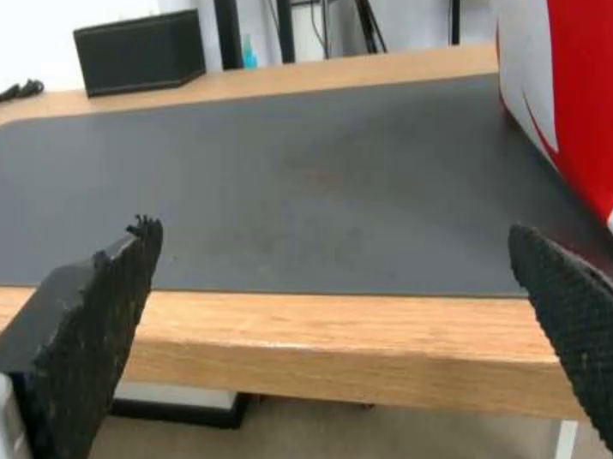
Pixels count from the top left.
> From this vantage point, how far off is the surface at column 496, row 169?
~32 cm.
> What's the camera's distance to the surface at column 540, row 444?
~105 cm.
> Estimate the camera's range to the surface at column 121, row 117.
~63 cm.
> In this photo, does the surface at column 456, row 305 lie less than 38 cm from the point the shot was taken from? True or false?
True.
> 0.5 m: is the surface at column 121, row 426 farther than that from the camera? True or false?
True.
